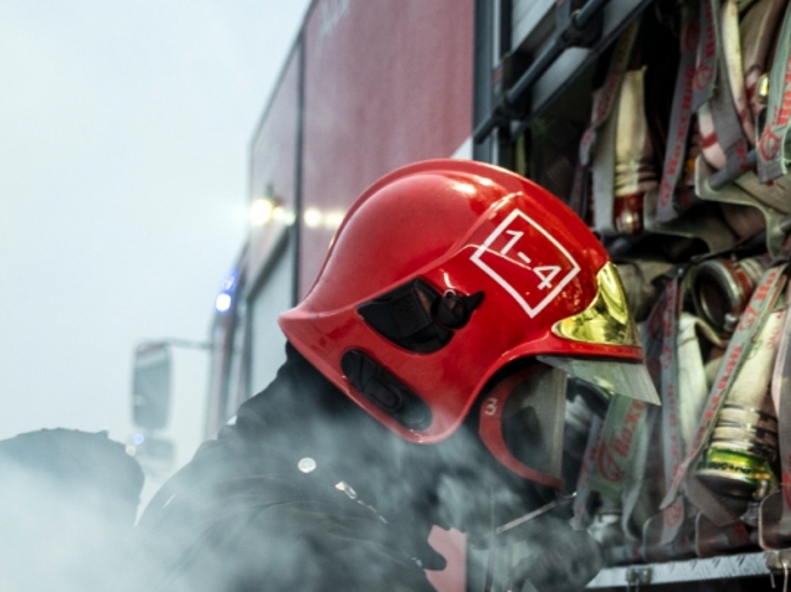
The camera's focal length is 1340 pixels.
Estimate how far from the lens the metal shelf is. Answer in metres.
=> about 1.32 m
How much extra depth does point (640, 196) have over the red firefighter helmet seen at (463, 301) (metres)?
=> about 0.45 m
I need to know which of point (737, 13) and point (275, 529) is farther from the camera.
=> point (737, 13)
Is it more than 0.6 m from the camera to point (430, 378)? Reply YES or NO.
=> YES
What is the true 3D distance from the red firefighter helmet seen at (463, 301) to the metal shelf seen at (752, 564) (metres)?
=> about 0.38 m
